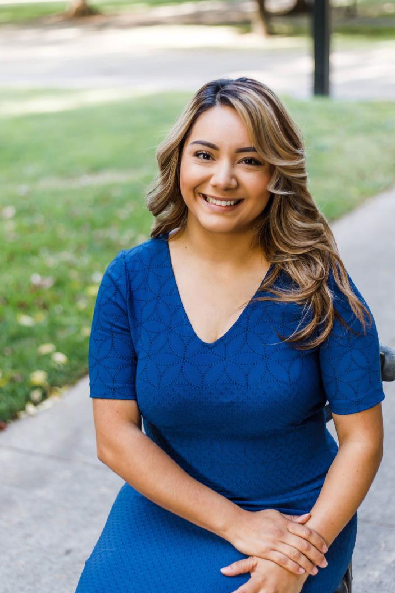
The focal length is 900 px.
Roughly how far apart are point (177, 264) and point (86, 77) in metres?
14.6

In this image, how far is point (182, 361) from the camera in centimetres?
216

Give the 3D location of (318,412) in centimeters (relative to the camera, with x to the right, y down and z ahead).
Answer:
(31, 30, 228)

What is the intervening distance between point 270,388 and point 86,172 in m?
7.24

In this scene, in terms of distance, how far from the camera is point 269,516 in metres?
2.08

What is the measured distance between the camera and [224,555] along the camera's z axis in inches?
79.6

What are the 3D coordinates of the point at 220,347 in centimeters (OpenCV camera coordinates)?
(6, 12, 216)

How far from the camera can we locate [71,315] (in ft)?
17.8

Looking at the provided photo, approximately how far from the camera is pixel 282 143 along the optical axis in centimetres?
214

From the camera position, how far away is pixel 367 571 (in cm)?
308

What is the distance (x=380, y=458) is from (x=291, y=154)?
769mm

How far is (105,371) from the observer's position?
7.33 ft

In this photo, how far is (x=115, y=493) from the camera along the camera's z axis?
3664mm

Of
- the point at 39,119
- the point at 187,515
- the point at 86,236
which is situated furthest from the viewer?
the point at 39,119

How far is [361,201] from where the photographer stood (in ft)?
26.0

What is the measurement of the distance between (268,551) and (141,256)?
812mm

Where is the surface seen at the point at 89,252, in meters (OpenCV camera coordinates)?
(-0.79, -0.32, 6.57)

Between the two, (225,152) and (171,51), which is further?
(171,51)

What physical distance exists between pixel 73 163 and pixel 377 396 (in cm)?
768

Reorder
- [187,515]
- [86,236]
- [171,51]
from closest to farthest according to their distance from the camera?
[187,515] → [86,236] → [171,51]

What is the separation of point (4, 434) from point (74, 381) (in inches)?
24.3

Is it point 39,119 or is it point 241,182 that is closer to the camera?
point 241,182
